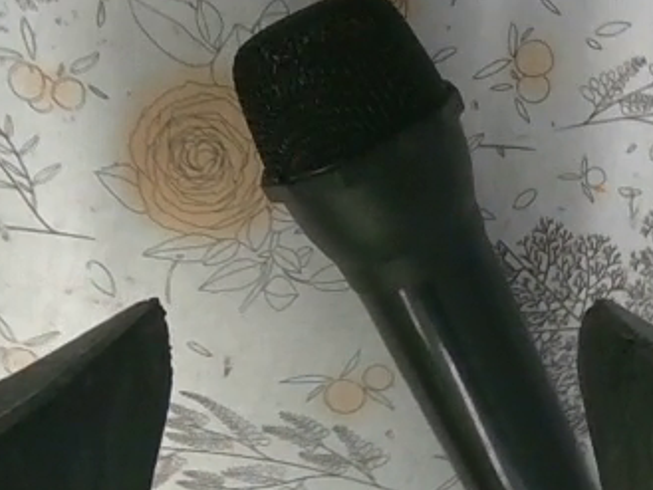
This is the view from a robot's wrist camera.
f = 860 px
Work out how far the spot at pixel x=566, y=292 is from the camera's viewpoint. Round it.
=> ~0.24 m
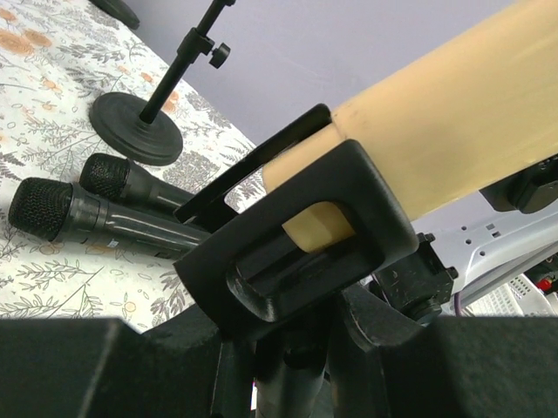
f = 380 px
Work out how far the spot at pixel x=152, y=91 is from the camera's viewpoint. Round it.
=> ~0.56 m
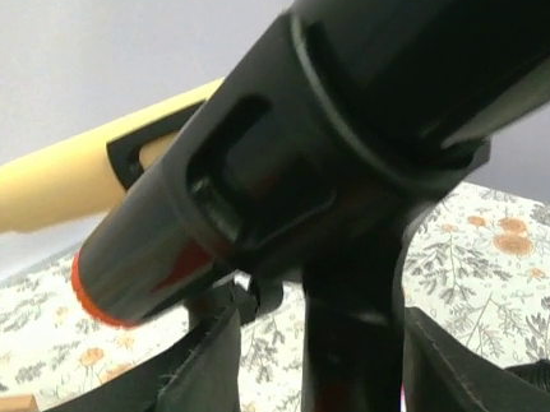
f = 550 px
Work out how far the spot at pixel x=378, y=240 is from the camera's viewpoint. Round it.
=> ~0.10 m
